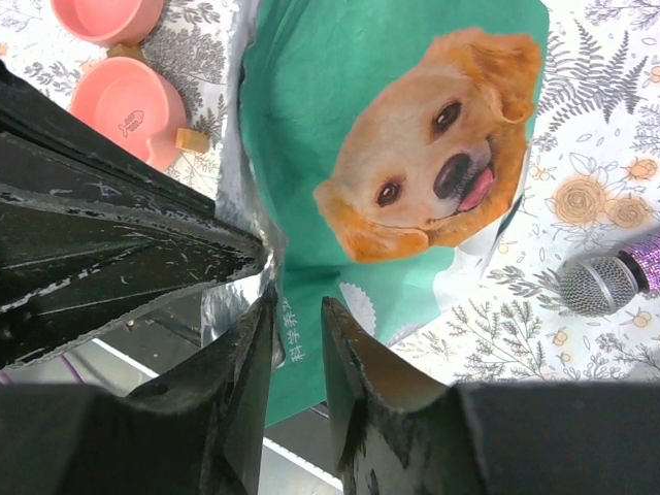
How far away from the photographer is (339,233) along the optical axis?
0.213 metres

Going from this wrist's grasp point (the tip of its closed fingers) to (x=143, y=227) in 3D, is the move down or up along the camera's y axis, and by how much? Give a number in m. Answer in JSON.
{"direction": "up", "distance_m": 0.025}

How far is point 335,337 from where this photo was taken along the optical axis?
0.357 feet

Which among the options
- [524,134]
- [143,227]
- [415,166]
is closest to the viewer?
[143,227]

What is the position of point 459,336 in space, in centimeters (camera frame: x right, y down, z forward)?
(12.9, 9.0, 45.6)

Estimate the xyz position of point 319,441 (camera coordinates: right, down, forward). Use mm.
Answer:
(-13, 216, 491)

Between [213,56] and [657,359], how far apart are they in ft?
1.754

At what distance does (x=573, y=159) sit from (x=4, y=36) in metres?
0.688

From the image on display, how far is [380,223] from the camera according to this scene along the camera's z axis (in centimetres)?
22.1

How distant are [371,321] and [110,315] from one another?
0.177 m

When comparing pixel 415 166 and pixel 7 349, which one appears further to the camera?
pixel 415 166

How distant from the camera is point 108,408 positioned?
0.034m

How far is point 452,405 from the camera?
3.6 cm

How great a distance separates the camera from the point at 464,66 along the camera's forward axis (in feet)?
0.633

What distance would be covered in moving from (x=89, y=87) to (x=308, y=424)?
44.9cm

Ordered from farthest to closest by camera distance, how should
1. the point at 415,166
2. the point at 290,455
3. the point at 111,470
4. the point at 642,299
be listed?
1. the point at 290,455
2. the point at 642,299
3. the point at 415,166
4. the point at 111,470

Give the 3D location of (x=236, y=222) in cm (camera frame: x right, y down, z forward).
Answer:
(-2.8, -0.7, 13.0)

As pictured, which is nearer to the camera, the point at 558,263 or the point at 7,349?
the point at 7,349

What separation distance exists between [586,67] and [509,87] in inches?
10.55

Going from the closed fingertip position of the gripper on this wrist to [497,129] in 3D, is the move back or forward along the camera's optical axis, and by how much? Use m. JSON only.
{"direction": "forward", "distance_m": 0.077}

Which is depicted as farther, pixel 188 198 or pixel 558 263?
pixel 558 263

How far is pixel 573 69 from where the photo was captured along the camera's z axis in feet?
1.376

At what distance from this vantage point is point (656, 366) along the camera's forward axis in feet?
1.386

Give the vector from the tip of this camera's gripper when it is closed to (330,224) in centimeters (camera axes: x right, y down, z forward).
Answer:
(1.1, -3.1, 5.8)

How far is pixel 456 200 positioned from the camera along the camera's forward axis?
0.794 ft

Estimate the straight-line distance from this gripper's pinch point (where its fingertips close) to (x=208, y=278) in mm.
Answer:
31
